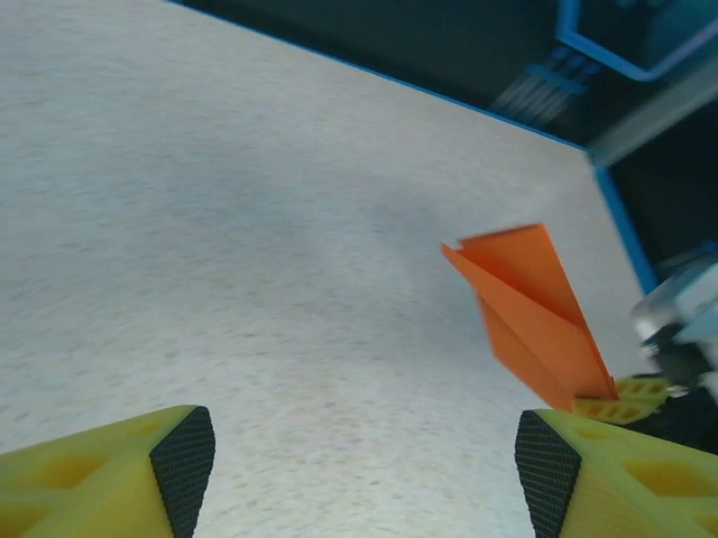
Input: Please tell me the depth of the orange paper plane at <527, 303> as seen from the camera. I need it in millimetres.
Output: 257
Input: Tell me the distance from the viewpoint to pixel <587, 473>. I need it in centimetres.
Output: 6.6
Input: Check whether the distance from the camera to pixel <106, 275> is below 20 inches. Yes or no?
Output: Yes
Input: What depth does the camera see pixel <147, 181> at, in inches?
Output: 15.2
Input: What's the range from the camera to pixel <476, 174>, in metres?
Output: 0.627
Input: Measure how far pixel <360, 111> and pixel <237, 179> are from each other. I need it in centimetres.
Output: 21.6
